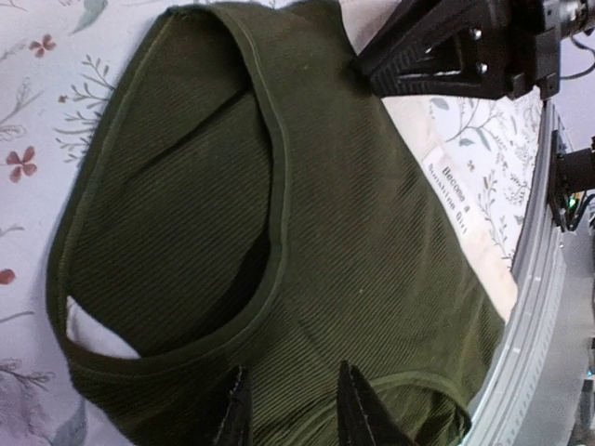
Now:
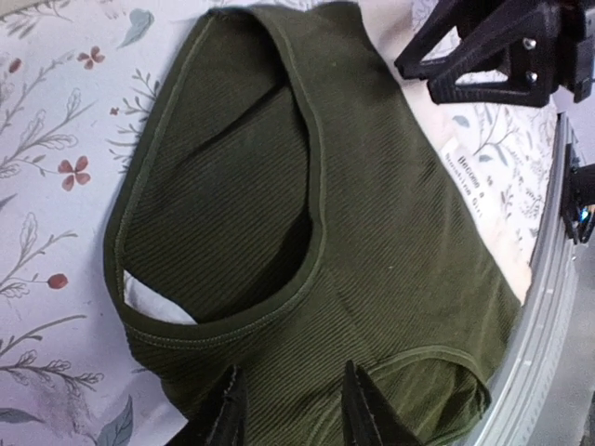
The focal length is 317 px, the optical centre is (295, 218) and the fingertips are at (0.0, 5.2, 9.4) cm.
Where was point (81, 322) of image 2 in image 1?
[30, 319]
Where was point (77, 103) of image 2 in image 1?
[27, 93]
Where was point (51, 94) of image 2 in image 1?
[2, 85]
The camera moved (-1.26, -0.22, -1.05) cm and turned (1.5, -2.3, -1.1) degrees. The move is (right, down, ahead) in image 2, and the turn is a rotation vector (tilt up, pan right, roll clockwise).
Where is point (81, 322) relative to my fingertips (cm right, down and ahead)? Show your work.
Same point in image 1: (30, 319)
Lens distortion: too large to triangulate
Estimated depth ≈ 9.5 cm
Right of the camera ≈ -7.9 cm
Down from the camera ≈ 3.9 cm
From the fingertips = (right, down, depth) − fingertips = (-7.9, 3.9, 9.5) − (0.0, 5.2, 9.4) = (-7.9, -1.3, 0.1) cm
Between the fingers? no
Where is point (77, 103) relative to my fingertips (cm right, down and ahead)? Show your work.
Same point in image 1: (27, 93)
Lens distortion: too large to triangulate
Estimated depth ≈ 10.5 cm
Right of the camera ≈ -9.1 cm
Down from the camera ≈ -4.8 cm
From the fingertips = (right, down, depth) − fingertips = (-9.1, -4.8, 10.5) − (0.0, 5.2, 9.4) = (-9.1, -10.0, 1.1) cm
Between the fingers? no
